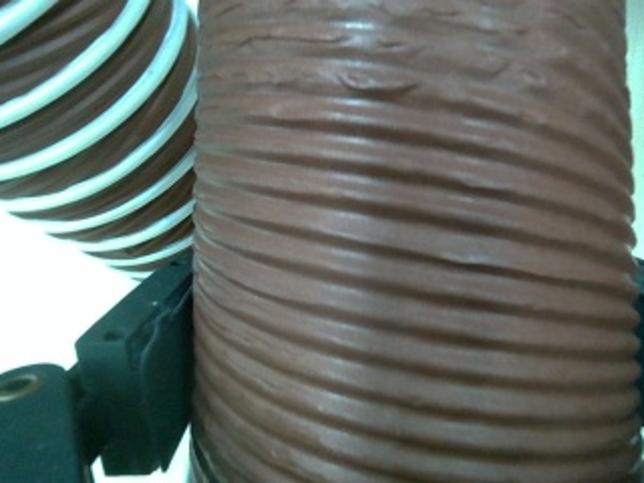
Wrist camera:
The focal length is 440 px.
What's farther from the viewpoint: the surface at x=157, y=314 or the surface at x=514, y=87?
surface at x=157, y=314
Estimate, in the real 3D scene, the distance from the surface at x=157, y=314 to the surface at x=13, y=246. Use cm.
18.5
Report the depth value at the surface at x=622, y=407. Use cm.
5.9
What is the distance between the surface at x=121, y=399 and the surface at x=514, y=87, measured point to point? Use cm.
7.0
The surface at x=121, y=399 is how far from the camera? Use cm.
6.7
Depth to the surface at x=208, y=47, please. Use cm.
7.0
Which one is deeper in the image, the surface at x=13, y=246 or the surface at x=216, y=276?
surface at x=13, y=246
